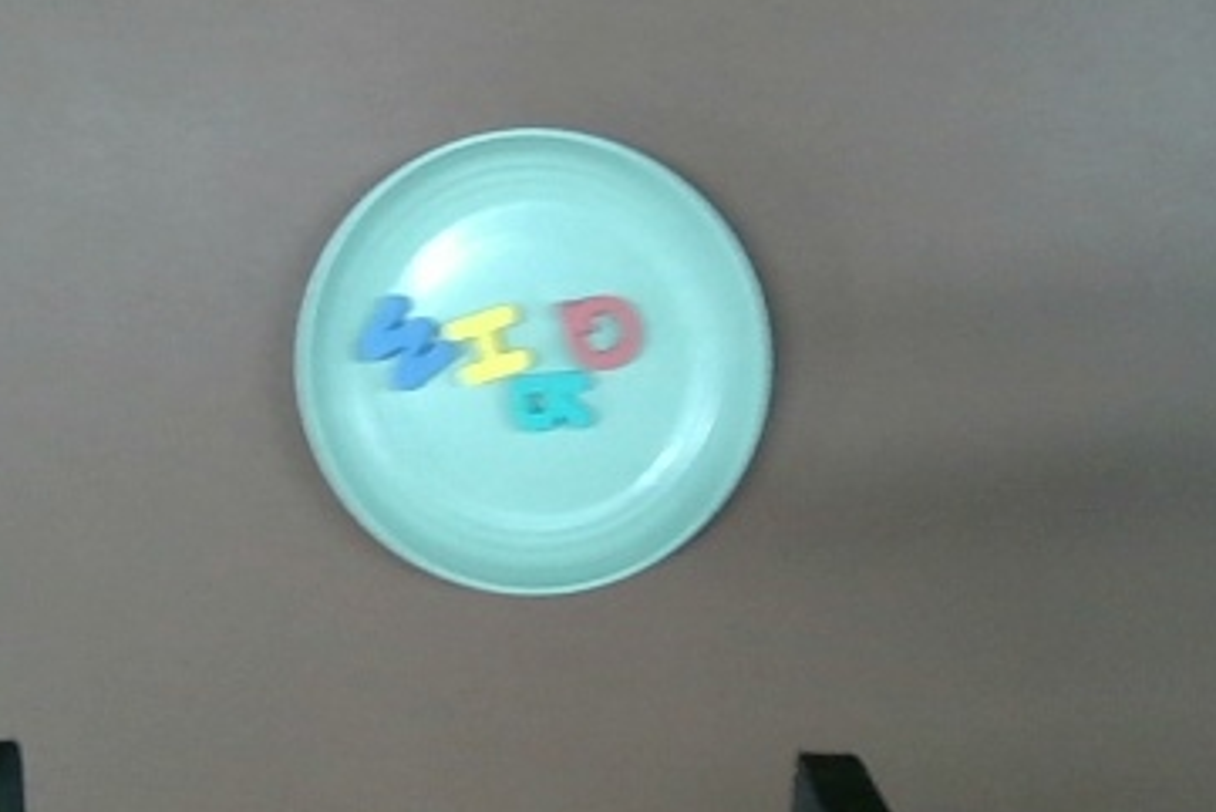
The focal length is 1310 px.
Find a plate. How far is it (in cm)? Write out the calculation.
Location: (530, 341)
Opposite edges: (298, 362), (769, 362)
Span in pixels = 769 - 298 = 471 px
True span ≈ 20.1 cm
Distance = focal length × true span / span in pixels = 1310 × 20.1 / 471 = 55.9 cm
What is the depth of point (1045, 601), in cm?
57.8
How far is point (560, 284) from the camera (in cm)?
57.4
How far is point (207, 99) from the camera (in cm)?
58.1
